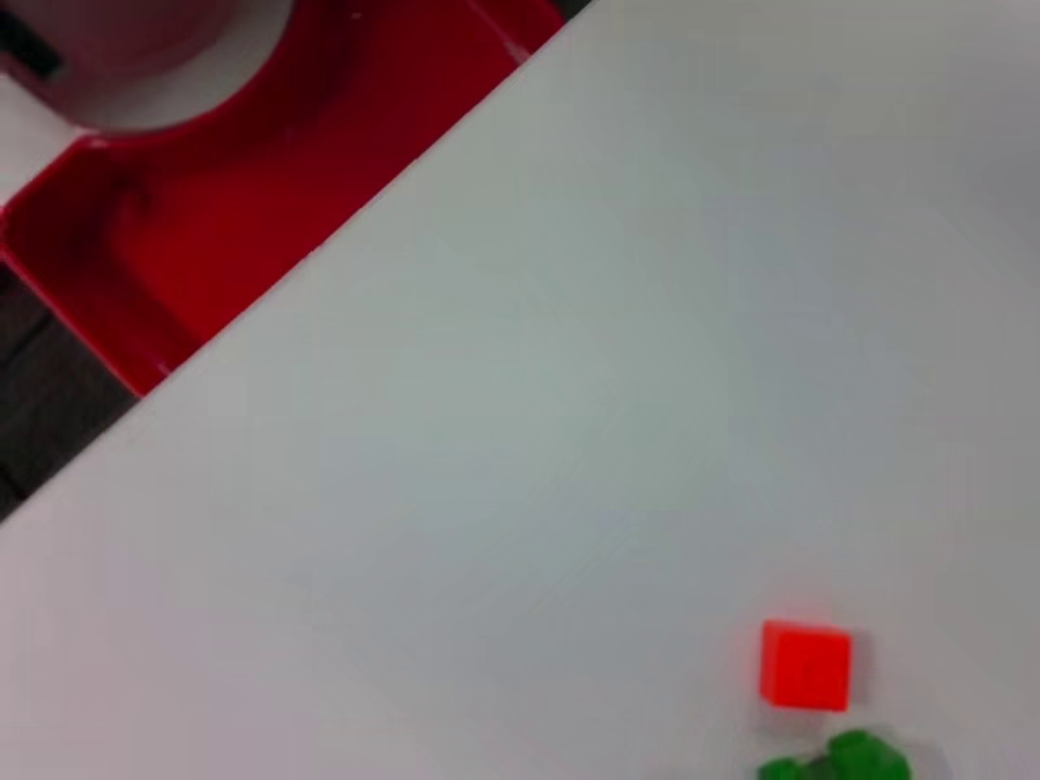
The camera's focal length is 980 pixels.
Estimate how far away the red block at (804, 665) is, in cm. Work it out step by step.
True span ~ 1.7 cm
Opposite edges: (762, 663), (849, 669)
Apparent span = sqrt((849 - 762)**2 + (669 - 663)**2) = 87 px
Distance from the camera = focal length * true span / apparent span = 980 * 1.7 / 87 = 19.1 cm
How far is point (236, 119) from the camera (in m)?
0.64
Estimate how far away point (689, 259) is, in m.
0.21
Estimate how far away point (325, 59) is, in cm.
68.7
